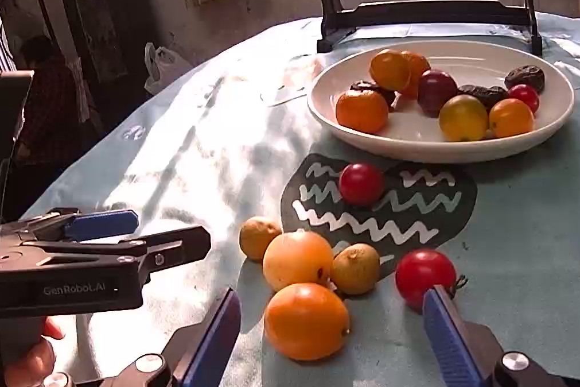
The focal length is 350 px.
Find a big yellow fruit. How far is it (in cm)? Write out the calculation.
Position in the image: (298, 260)
Edge pixels: (262, 262), (334, 256)
Size in the image = sqrt((334 - 262)^2 + (262 - 256)^2) = 72 px
Real size ≈ 3.9 cm
Distance from the camera = focal length * real size / size in the image = 350 * 3.9 / 72 = 19.0 cm
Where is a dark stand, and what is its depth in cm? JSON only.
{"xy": [424, 16], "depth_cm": 51.6}
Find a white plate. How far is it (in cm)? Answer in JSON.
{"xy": [430, 150], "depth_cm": 22.5}
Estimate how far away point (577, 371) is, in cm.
12.3
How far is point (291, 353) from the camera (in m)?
0.15
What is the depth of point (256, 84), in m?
0.47
